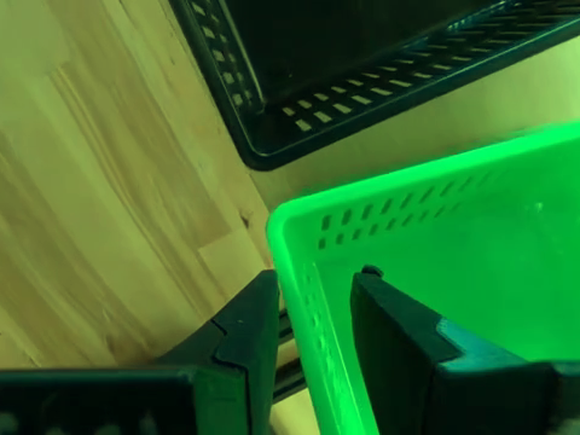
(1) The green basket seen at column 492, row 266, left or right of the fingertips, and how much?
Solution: right: 7.9 cm
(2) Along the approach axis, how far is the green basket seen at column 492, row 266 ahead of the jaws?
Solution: 5.2 cm
